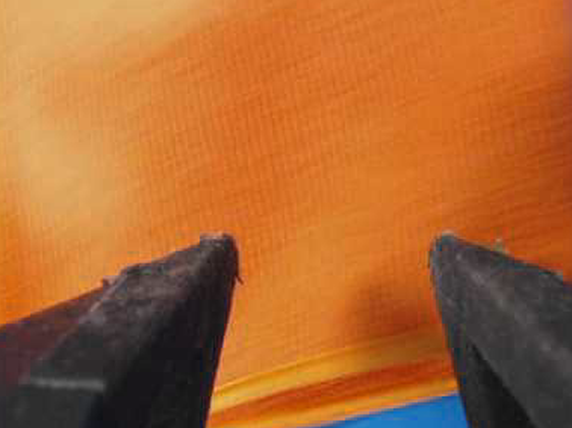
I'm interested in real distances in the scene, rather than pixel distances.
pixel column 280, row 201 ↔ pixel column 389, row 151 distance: 26 mm
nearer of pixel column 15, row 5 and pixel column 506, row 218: pixel column 506, row 218
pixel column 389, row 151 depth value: 211 mm
